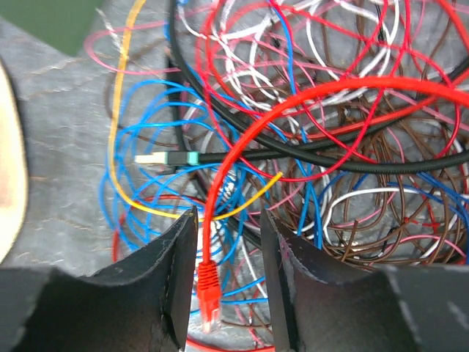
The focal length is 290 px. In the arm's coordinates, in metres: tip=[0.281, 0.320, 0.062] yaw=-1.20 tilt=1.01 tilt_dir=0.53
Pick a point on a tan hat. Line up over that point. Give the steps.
Tan hat: pixel (13, 171)
Spot straight below the gripper: (242, 216)
Gap right in the picture: about -0.195 m
Gap up in the picture: about 0.036 m
Picture right, in the arm's axes = (cos(yaw), sin(yaw)) = (cos(-1.20), sin(-1.20)) = (0.362, -0.932)
Picture up, in the arm's axes = (-sin(yaw), cos(yaw)) = (0.932, 0.362)
Move = gap right * picture right + gap up * picture up = -0.195 * (0.362, -0.932) + 0.036 * (0.932, 0.362) = (-0.037, 0.195) m
Goal = tip + move = (0.281, 0.320) + (-0.037, 0.195) = (0.244, 0.515) m
Length of the move = sqrt((-0.037)^2 + 0.195^2) = 0.198 m
Lined up already (within 0.02 m)? 0.198 >= 0.02, so no
